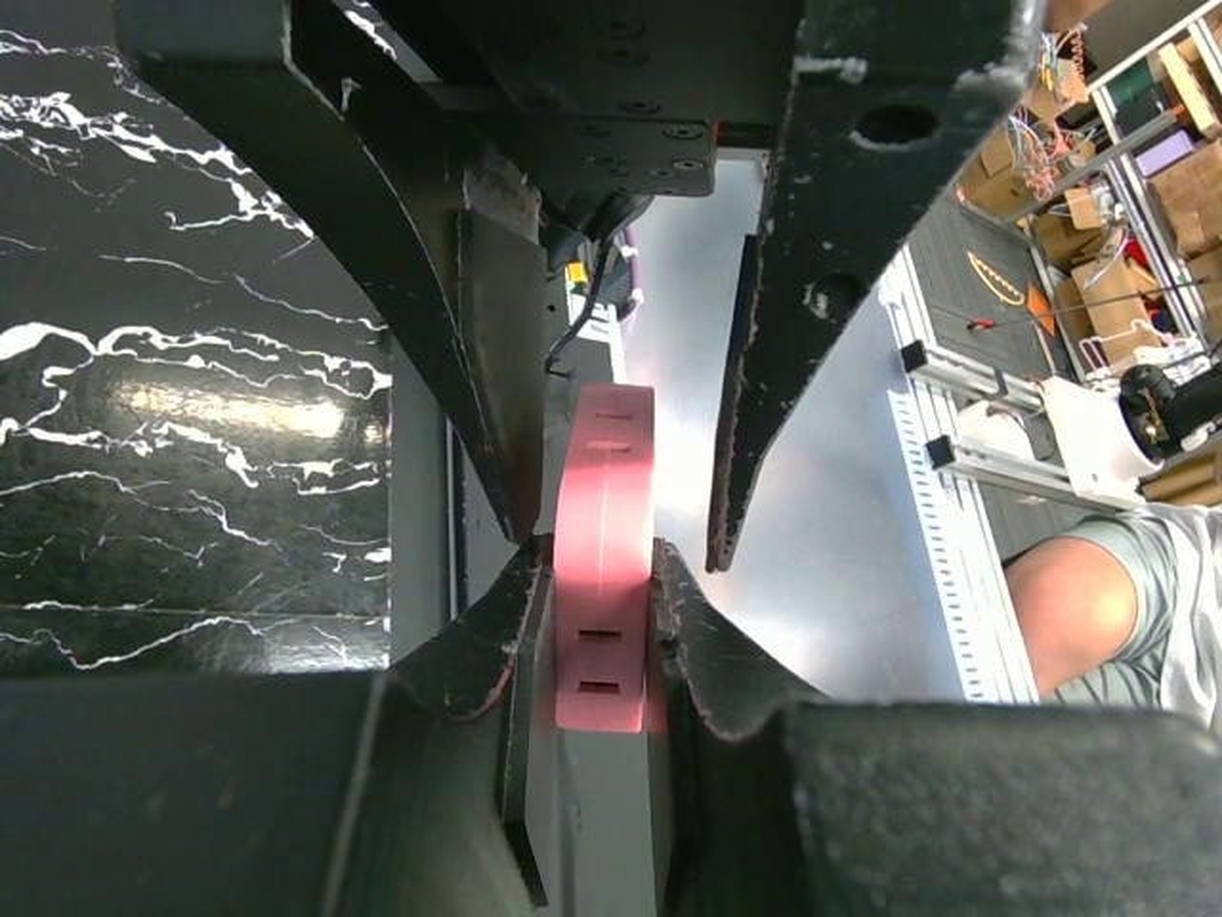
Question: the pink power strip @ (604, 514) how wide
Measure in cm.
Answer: 1.6

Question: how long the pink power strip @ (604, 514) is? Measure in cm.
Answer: 7.0

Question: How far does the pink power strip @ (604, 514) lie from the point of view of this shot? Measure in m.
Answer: 0.125

